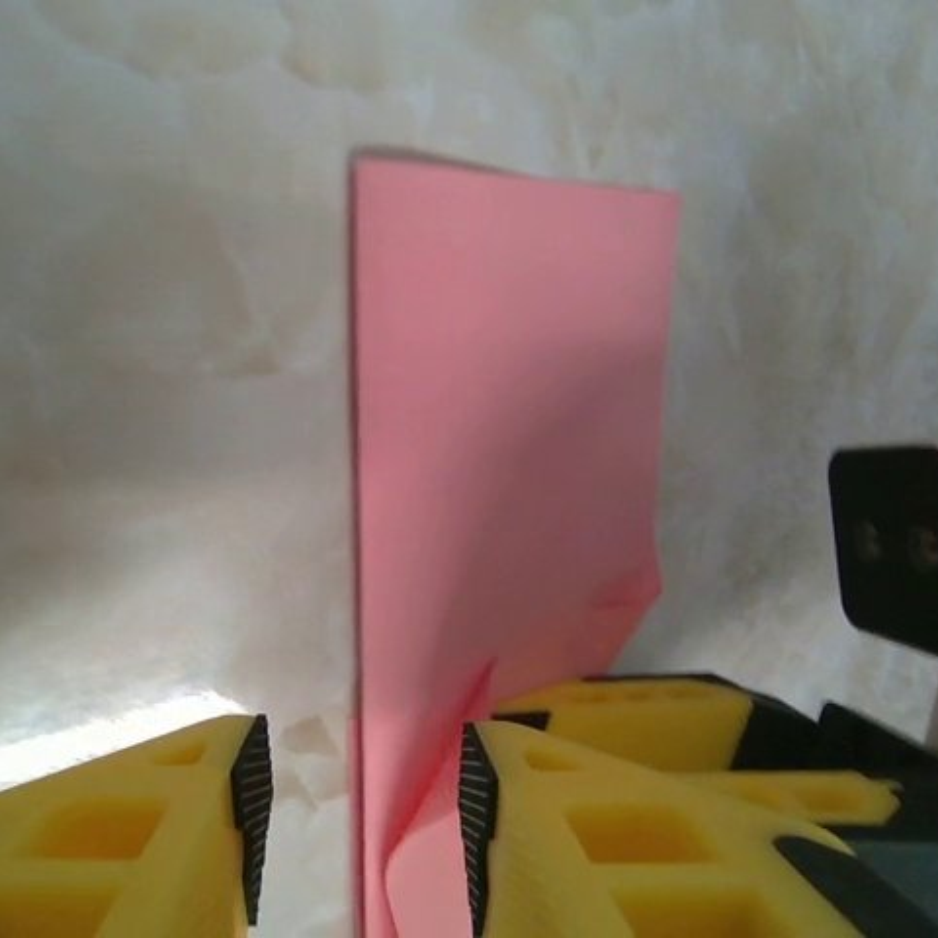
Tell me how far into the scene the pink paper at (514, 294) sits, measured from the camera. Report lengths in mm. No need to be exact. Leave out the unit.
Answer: 152
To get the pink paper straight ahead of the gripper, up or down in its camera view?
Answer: up
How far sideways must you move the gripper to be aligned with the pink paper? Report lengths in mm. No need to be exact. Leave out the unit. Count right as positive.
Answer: 29
